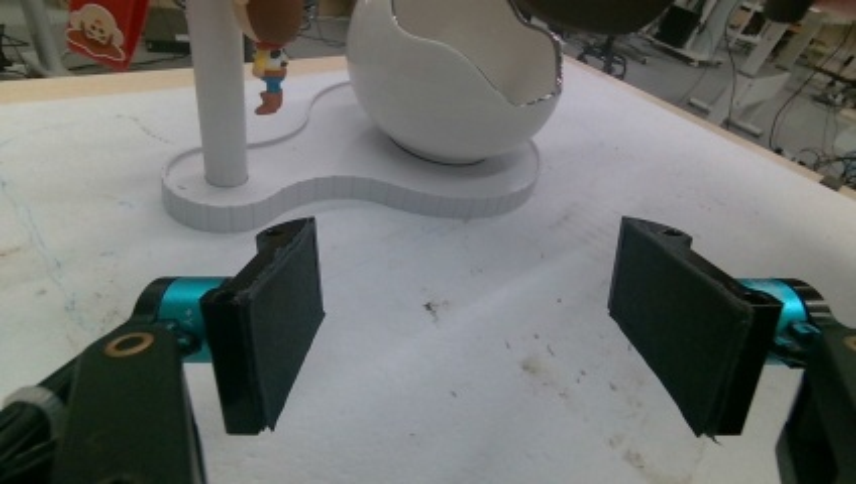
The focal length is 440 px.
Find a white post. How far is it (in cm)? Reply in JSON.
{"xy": [212, 25], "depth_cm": 17.2}
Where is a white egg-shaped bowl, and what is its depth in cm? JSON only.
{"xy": [455, 65], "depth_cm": 21.7}
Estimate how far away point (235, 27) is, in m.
0.177
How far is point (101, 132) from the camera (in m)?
0.249
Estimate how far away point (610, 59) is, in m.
3.101
